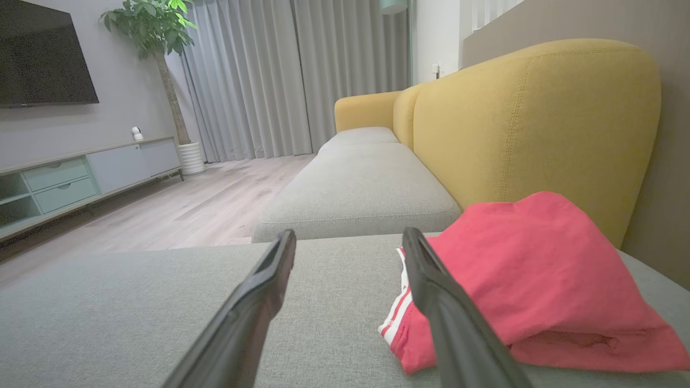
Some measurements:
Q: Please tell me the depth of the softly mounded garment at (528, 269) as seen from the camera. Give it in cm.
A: 22.3 cm
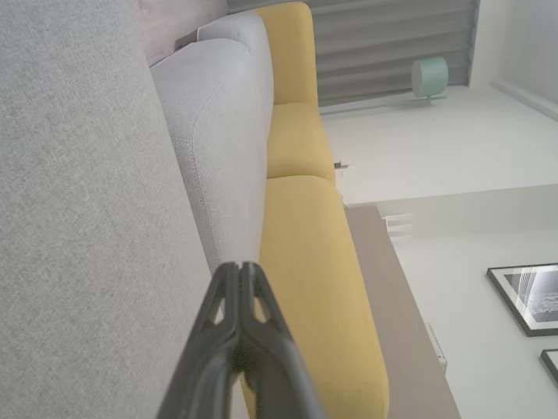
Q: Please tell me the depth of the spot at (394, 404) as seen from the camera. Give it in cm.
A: 106.9 cm
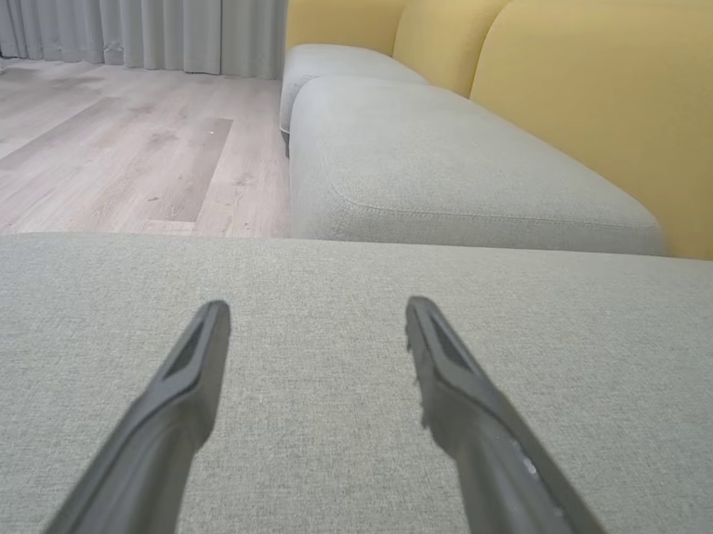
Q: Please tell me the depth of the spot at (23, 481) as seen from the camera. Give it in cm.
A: 18.8 cm
